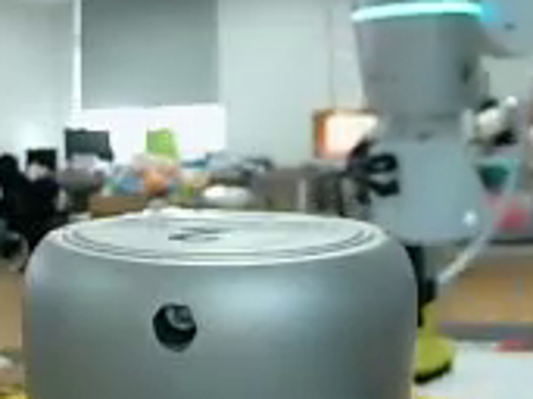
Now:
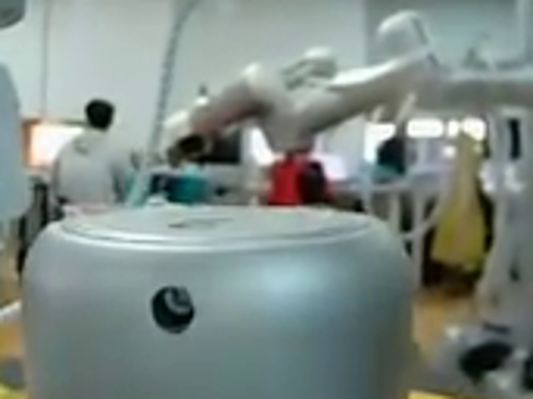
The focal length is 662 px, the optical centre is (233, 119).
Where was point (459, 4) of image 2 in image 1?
out of view
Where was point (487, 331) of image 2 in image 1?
out of view
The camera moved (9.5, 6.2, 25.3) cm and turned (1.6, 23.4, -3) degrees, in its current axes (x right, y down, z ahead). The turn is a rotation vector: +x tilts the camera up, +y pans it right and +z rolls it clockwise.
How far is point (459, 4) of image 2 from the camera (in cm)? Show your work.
Match in image 1: out of view, so can't triangulate
Depth ≈ 516.7 cm
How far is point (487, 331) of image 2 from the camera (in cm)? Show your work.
Match in image 1: out of view, so can't triangulate
Depth ≈ 208.9 cm
